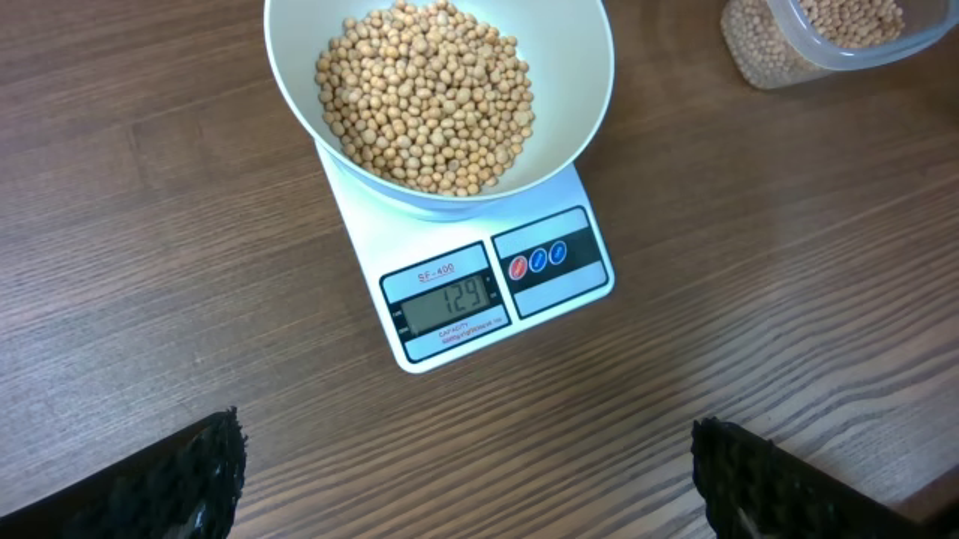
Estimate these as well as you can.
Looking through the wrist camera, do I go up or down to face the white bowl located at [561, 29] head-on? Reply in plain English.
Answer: Up, toward the white bowl located at [561, 29].
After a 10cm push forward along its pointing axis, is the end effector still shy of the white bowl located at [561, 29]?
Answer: Yes.
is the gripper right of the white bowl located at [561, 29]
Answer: No.
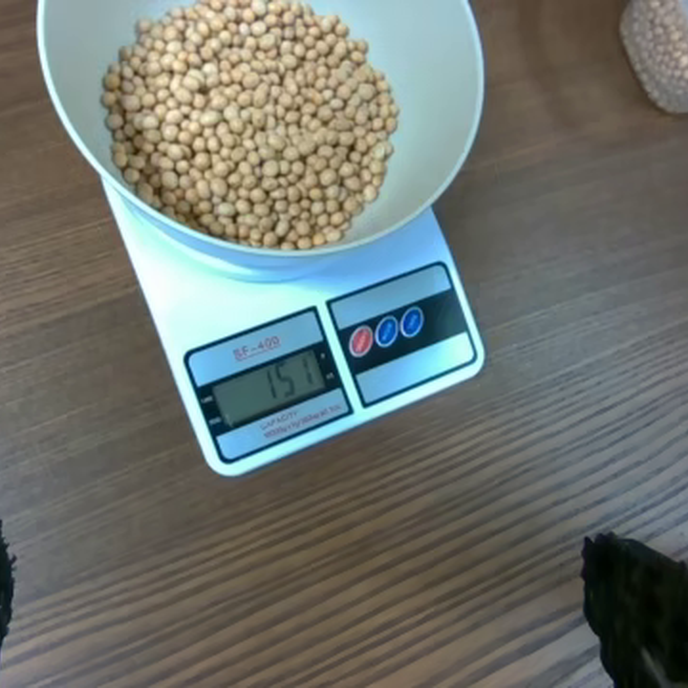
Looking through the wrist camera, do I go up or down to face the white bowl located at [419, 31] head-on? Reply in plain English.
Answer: Up, toward the white bowl located at [419, 31].
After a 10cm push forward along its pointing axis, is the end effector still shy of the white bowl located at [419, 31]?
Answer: Yes.
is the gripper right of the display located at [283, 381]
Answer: Yes.
